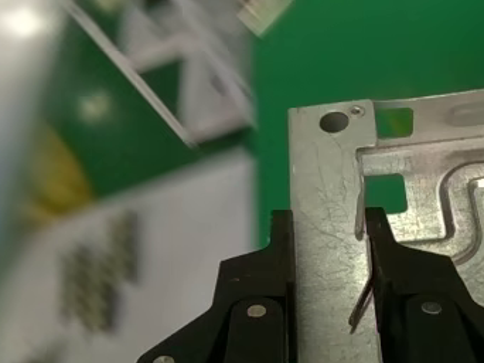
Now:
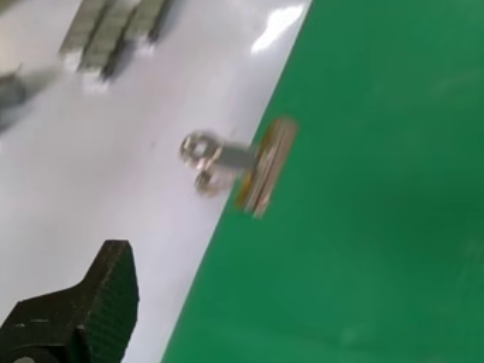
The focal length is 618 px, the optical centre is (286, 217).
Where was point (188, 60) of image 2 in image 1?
[173, 290]
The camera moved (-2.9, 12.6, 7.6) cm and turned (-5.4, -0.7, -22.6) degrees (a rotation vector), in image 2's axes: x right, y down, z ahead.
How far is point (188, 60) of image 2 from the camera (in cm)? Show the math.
In image 1: (173, 290)
Lens distortion: small
Without the rotation = (173, 290) rotated by (5.4, 0.7, 22.6) degrees = (173, 186)
Shift in y = 186 − 60 = 126 px
Pixels from centre = 186 − 217 = -31 px
Depth = (focal length × move down − pixels from centre × move ahead) / shift = (618 × 12.6 − (-31) × 7.6) / 126 = (7786.8 − (-235.6)) / 126 = 8022.4 / 126 = 63.7 cm
